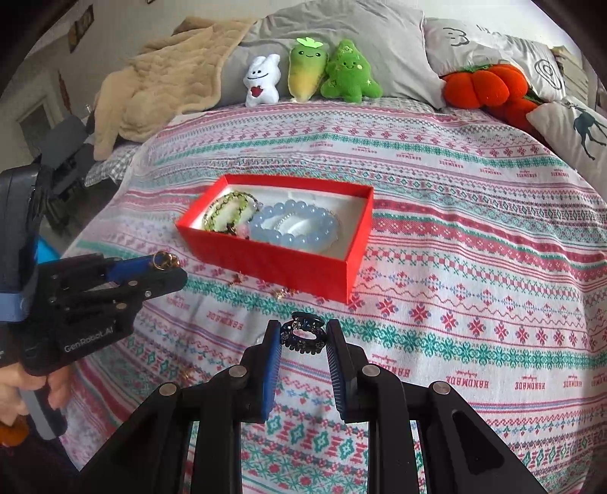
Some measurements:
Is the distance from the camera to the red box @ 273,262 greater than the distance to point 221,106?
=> No
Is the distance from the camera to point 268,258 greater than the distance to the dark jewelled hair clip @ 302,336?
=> Yes
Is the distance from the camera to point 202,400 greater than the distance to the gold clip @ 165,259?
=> No
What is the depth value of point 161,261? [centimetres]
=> Approx. 17.2 centimetres
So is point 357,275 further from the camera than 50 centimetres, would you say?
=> No
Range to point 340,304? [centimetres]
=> Approx. 19.5 centimetres
